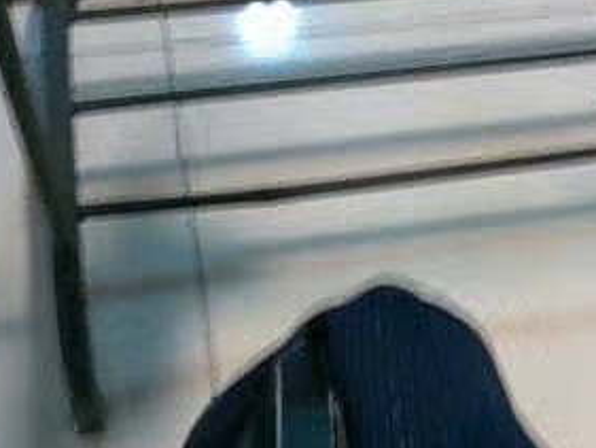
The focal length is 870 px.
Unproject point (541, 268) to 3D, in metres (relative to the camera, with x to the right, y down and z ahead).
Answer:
(0.249, 0.045, 0.883)

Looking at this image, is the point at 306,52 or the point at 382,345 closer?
the point at 382,345

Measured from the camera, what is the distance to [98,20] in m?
0.978

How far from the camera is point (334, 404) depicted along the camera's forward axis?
89mm

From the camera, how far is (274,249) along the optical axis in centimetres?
87.2

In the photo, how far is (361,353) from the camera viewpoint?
9.4 cm

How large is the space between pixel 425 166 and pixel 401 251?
10.5cm

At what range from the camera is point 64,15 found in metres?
0.829

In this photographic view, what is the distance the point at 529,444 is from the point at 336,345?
23 millimetres

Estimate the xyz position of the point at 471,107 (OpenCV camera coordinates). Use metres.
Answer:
(0.195, -0.131, 0.966)

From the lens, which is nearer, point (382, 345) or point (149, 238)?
point (382, 345)

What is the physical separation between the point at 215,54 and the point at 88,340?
1.291ft

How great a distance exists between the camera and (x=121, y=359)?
815mm

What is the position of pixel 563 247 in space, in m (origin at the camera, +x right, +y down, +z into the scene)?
(0.275, 0.024, 0.896)

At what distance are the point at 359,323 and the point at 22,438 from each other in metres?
0.750

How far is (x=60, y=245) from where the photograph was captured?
2.254 feet

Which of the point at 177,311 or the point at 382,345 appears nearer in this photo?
the point at 382,345

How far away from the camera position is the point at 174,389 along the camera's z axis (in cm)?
80.6

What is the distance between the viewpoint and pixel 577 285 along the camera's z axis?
0.879 meters

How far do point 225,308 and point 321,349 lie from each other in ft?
2.470

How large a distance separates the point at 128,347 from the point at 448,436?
2.513ft
